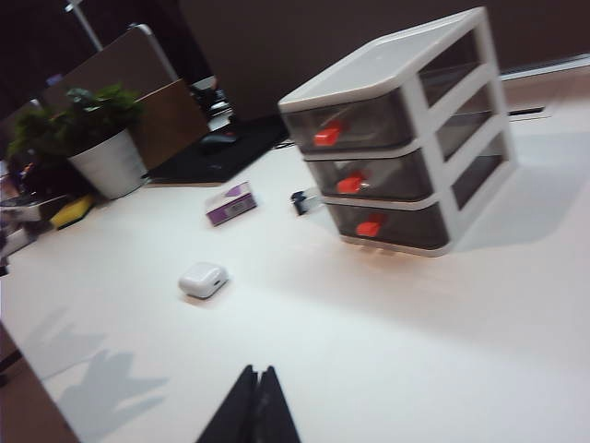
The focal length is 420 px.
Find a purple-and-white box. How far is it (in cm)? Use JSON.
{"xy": [234, 202], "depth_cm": 63.0}
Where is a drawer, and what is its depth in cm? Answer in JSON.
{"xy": [420, 228], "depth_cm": 36.4}
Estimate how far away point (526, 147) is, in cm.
46.4
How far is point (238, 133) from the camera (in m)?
1.026
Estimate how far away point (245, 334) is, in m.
0.389
